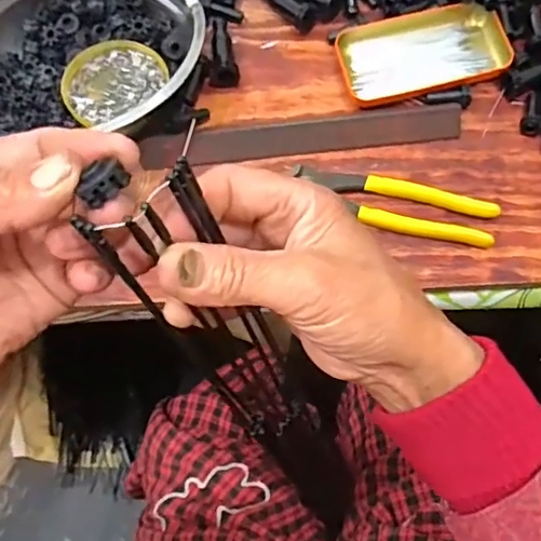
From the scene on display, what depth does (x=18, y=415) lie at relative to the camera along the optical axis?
120.9cm

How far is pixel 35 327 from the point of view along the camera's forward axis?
0.272m

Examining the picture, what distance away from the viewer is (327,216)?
0.261m

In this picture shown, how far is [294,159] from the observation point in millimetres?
511

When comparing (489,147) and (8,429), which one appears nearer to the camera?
(489,147)

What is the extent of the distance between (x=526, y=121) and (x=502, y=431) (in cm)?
31.2

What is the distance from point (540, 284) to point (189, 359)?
86.1 centimetres

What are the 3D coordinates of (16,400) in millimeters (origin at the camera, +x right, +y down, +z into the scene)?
(-481, 248, 1213)

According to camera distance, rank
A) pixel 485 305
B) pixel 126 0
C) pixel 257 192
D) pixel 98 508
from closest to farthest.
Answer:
1. pixel 257 192
2. pixel 485 305
3. pixel 126 0
4. pixel 98 508

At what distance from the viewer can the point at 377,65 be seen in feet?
1.740

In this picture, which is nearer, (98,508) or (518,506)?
(518,506)

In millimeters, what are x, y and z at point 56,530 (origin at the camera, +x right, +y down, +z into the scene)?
(-397, 489, 1182)

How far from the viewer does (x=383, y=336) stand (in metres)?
0.242

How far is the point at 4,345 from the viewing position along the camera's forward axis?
260 mm

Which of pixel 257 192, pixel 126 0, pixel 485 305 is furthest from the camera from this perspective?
pixel 126 0

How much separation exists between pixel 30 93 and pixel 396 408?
433mm

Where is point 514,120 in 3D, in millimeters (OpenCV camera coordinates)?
(209, -129, 498)

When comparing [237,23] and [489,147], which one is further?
[237,23]

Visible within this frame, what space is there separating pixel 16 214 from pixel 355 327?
13.0cm

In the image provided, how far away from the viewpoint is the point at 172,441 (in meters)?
0.623

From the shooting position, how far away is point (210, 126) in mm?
520

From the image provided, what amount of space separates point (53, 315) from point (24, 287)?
0.058 ft

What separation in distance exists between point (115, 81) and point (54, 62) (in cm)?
6.9
